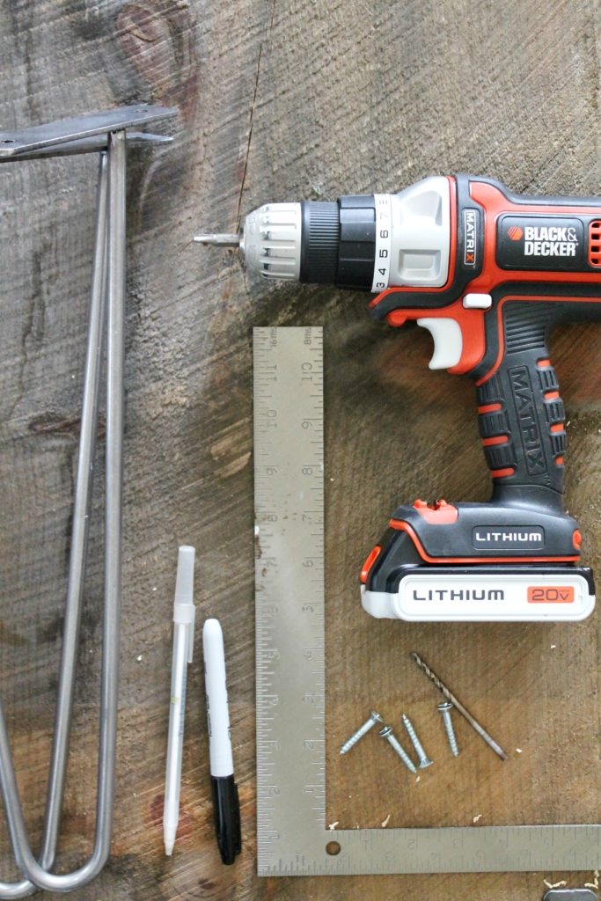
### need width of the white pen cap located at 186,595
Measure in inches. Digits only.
0.4

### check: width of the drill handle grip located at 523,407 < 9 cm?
Yes

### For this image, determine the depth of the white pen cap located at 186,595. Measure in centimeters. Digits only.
53.0

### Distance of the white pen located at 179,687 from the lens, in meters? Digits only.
0.526

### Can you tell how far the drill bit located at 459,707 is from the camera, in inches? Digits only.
21.4

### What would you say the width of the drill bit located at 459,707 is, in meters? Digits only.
0.004

